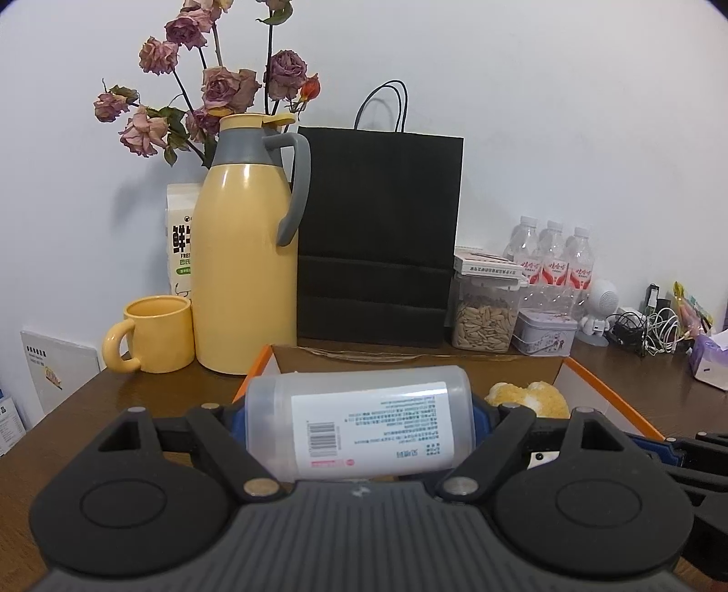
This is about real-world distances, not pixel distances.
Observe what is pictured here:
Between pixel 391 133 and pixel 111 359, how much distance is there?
0.479 meters

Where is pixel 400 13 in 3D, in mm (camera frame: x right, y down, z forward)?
(74, -559, 472)

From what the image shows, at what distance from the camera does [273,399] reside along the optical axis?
3.97 inches

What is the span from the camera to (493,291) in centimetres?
49.3

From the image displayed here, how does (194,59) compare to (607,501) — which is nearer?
(607,501)

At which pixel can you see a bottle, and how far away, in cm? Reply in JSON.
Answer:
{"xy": [360, 424], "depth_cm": 9.9}

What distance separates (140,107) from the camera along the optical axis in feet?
1.102

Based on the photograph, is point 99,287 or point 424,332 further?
point 99,287

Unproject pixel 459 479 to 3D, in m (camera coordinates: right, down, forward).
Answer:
(0.020, 0.036, 0.061)

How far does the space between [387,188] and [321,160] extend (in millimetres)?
107

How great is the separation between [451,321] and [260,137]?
15.86 inches

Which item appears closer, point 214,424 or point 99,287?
point 214,424

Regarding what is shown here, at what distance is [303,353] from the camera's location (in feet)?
1.052

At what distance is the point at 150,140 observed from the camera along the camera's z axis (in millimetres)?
354

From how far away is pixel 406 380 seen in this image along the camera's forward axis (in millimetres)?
108

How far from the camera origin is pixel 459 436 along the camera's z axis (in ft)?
0.327

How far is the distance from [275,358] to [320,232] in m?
0.239

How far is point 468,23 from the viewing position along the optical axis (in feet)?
1.546
